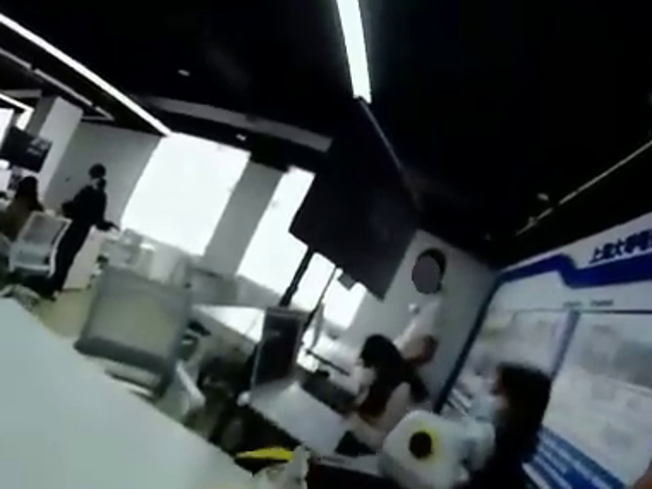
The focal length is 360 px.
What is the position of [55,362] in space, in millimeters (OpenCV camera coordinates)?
(-657, 264, 674)

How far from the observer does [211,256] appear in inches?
193.98

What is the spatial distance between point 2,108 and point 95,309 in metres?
6.727

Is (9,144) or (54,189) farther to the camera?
(54,189)

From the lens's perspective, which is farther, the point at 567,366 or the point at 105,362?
the point at 567,366

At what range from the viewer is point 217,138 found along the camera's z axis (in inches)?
206.57

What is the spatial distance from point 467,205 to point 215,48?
3021mm

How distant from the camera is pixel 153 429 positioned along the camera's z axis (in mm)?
648

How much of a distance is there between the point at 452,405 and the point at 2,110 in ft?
28.406

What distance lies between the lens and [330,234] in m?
0.851

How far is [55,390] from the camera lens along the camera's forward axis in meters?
0.573

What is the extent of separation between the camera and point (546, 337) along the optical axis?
7.689 ft

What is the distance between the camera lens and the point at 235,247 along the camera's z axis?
16.238 ft

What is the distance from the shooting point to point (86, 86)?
14.825ft

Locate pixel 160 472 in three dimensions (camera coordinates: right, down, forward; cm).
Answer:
(-29.7, 41.4, 51.9)

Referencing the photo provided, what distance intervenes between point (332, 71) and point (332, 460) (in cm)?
325.8

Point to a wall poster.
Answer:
(649, 373)

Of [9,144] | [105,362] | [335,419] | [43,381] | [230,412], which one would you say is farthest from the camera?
[9,144]
